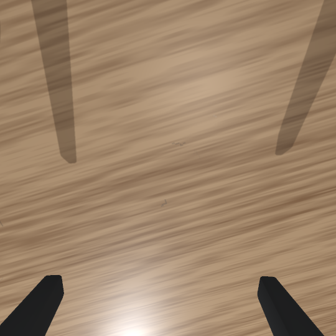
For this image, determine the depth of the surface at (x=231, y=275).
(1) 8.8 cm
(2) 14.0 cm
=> 2
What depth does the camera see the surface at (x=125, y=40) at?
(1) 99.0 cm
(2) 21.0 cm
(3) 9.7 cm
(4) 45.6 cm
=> 3
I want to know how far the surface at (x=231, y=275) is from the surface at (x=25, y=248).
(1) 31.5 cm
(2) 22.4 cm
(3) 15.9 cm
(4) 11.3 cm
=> 4
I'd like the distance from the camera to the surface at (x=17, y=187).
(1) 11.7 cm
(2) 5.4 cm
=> 1
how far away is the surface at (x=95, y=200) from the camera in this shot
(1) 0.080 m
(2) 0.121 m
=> 2
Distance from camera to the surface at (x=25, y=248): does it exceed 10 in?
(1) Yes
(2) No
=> 2
